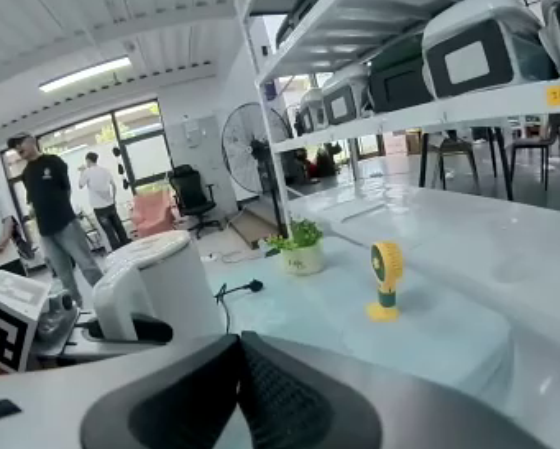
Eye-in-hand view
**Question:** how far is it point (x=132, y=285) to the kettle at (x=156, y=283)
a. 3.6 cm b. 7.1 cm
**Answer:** a.

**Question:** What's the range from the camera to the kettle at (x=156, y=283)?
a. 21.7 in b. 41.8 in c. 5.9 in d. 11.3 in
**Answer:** d.

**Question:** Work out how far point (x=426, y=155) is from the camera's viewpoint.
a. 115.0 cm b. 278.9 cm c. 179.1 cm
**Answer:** c.

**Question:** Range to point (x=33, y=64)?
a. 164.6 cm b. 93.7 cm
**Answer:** a.

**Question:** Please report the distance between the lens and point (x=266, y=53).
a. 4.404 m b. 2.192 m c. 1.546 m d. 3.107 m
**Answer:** a.

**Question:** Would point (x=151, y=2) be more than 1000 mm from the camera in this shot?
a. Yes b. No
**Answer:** a.

